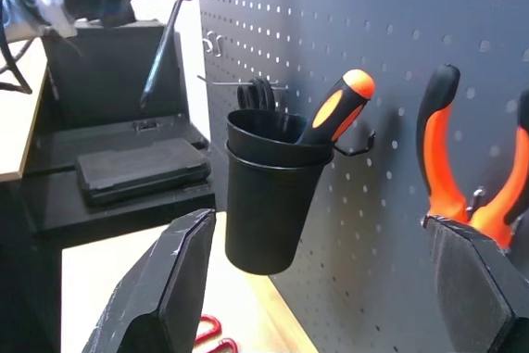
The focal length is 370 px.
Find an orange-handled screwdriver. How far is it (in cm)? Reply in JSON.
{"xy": [345, 102], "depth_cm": 23.6}
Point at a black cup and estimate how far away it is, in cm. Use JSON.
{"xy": [269, 199], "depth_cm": 26.3}
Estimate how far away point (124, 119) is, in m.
1.490
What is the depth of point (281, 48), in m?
0.387
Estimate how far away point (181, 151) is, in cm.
110.4
